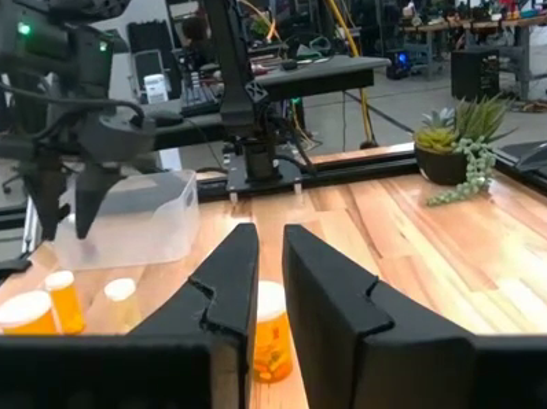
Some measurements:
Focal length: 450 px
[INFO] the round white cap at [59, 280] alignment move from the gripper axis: left 7.2 in, then down 8.2 in
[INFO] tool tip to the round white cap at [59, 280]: 15.5 in
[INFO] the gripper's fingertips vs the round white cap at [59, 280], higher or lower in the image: higher
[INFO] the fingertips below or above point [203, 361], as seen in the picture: above
